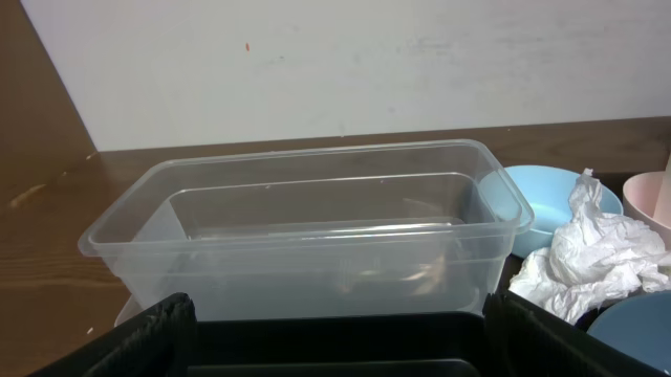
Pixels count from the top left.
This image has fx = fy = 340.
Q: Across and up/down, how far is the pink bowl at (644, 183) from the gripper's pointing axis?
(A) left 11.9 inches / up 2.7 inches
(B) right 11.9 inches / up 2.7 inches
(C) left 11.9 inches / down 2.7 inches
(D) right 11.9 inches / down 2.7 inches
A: (D)
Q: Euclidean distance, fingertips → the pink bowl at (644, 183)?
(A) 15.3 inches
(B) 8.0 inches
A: (A)
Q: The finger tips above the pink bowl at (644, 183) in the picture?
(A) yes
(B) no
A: (B)
